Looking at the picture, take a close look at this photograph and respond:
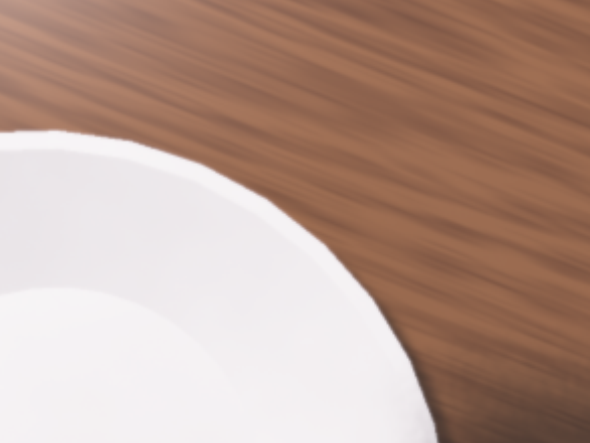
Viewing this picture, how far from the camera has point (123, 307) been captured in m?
0.147

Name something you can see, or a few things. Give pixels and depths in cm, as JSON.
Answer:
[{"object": "plate", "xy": [37, 371], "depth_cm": 14.7}]

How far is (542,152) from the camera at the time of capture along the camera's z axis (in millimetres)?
157

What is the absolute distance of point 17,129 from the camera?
0.465 ft

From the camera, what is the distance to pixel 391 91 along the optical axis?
150 mm

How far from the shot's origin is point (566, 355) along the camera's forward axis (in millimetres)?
164
